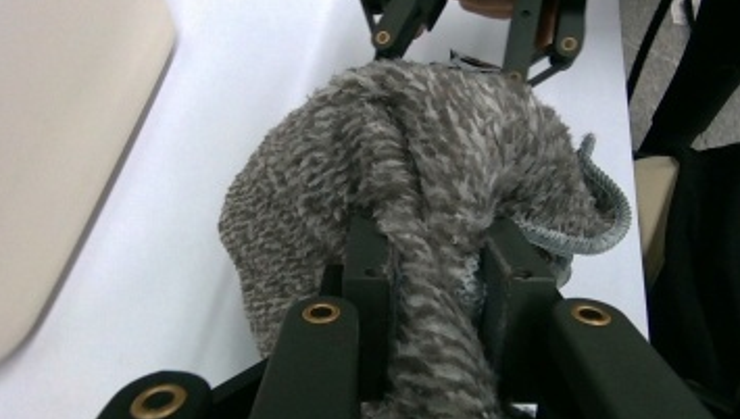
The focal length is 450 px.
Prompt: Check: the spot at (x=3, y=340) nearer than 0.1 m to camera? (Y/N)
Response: N

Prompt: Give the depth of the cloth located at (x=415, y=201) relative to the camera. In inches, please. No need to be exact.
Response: roughly 3 in

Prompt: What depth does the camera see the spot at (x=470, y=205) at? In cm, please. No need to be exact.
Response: roughly 8 cm

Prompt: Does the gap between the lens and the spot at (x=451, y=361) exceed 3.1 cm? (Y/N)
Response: Y

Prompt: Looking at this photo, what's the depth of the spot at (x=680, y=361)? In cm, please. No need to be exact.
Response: roughly 31 cm

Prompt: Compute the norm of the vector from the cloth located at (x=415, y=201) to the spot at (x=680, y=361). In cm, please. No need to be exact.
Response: roughly 33 cm

